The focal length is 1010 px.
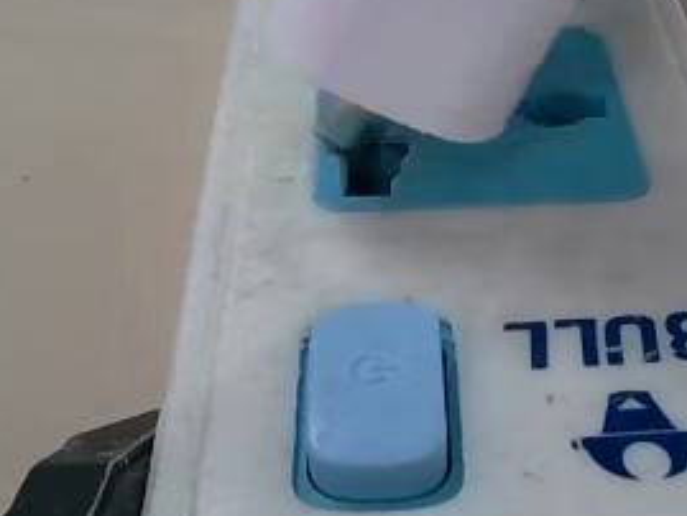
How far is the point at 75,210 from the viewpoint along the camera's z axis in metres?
0.150

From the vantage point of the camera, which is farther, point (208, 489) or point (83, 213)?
point (83, 213)

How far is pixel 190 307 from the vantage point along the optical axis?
8.9cm

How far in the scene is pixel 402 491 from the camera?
0.071m

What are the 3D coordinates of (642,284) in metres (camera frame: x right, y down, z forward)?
(0.026, 0.002, 0.085)

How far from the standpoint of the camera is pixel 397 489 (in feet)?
0.233

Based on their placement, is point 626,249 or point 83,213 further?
point 83,213

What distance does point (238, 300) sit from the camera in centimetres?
8.8

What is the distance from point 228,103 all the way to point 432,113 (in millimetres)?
32

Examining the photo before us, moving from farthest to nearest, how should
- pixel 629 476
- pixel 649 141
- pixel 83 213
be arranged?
pixel 83 213 > pixel 649 141 > pixel 629 476

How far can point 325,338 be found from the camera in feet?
0.260

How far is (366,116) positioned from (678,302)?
3.6cm

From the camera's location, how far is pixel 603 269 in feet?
0.285

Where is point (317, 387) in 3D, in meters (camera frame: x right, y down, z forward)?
(-0.002, 0.010, 0.076)

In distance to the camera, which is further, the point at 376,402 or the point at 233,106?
the point at 233,106

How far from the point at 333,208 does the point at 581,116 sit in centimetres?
3.1

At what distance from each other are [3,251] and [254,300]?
0.067 m

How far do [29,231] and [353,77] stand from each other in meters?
0.075

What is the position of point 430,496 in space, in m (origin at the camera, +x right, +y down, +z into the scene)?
(0.006, 0.017, 0.071)

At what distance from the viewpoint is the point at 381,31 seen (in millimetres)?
83

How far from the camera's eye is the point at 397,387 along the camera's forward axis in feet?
0.247

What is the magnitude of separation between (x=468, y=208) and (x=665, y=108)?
1.06 inches

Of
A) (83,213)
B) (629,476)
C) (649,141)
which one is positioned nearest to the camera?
(629,476)
